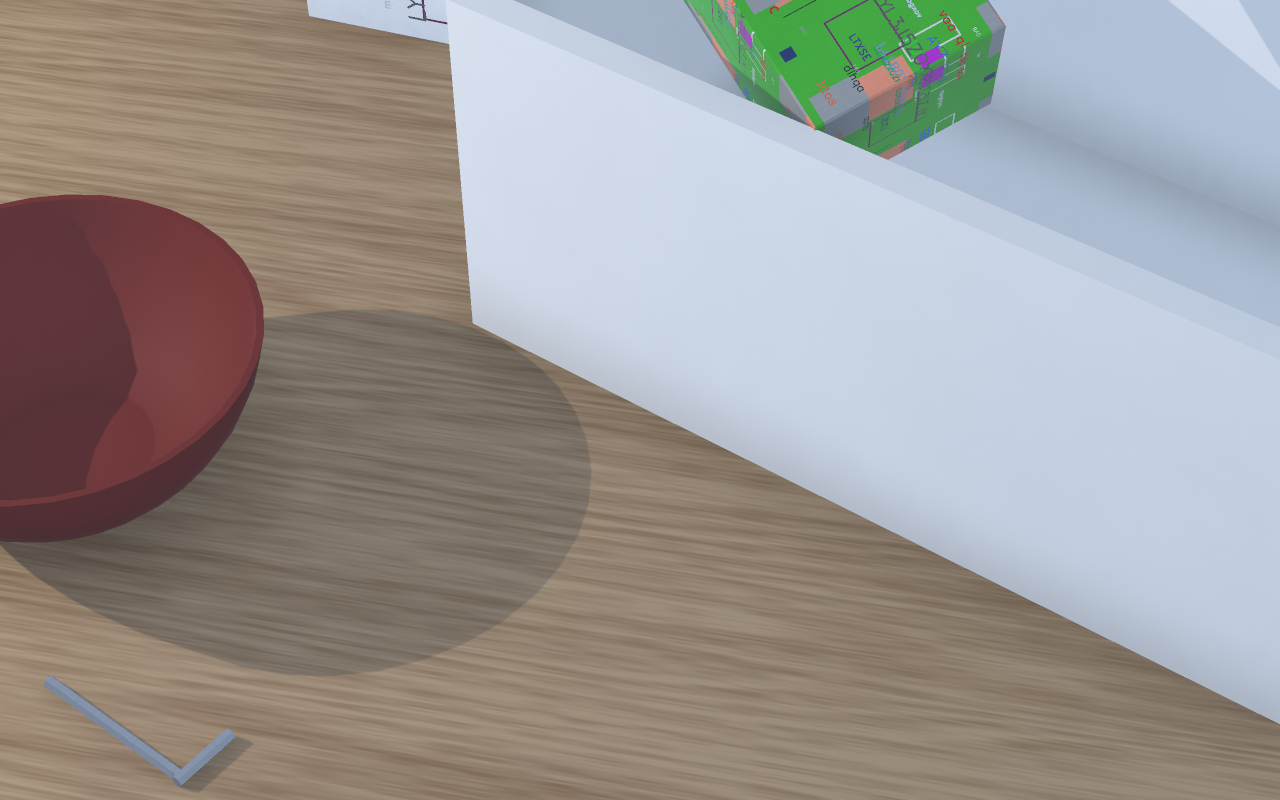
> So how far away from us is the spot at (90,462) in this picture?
approx. 1.022 m
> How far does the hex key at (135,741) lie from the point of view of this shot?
approx. 0.924 m
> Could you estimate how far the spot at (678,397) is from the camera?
approx. 1.026 m
